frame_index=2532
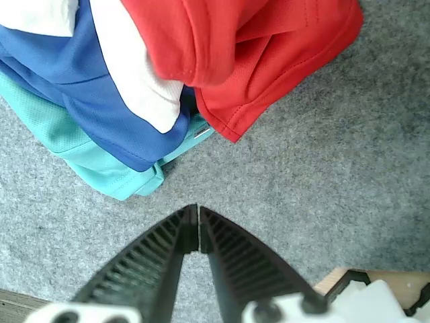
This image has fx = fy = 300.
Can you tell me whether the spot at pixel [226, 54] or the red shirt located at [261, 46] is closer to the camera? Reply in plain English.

The closer one is the spot at pixel [226, 54].

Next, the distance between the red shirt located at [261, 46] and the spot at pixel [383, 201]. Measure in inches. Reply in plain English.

I'd say 5 inches.

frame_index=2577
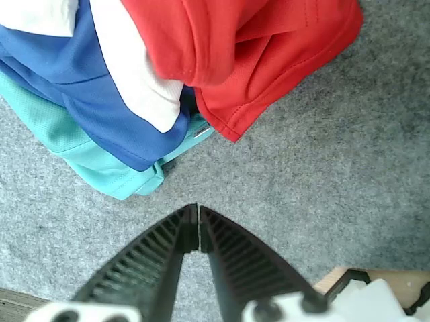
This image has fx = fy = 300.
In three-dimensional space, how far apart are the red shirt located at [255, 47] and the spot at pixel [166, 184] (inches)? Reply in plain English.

Around 5 inches, point to point.

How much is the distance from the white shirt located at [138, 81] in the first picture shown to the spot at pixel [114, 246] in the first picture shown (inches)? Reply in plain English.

Somewhere around 7 inches.

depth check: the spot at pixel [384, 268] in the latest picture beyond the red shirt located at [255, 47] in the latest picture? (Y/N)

Y

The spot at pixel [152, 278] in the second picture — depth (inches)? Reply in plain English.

Roughly 3 inches from the viewpoint.

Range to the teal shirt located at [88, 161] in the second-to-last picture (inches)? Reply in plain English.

It's about 9 inches away.

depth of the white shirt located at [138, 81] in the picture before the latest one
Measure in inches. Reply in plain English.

It's about 6 inches away.

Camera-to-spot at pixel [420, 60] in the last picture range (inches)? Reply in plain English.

8 inches or so.

